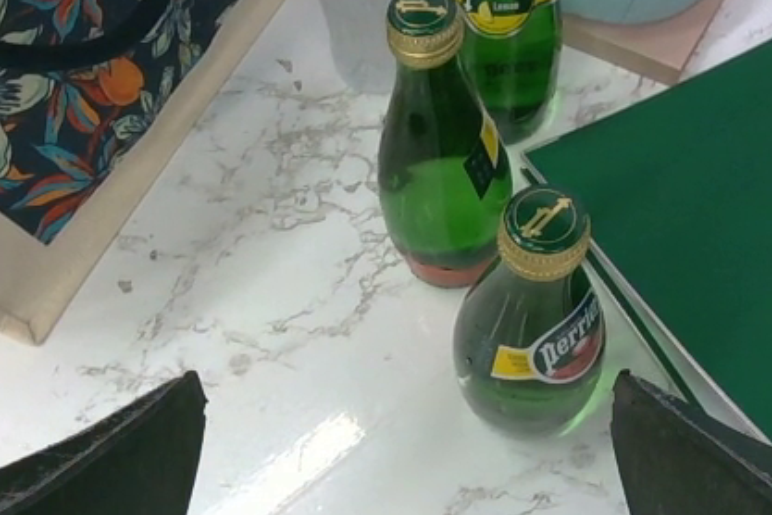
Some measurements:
> Looking at this photo, what's the depth of the green-capped bottle seen at 445,178?
A: 0.316 m
B: 1.067 m
C: 0.581 m
A
> Could a parallel gripper set to 0.049 m close around the bottle cap seen at 543,239?
A: No
B: Yes
B
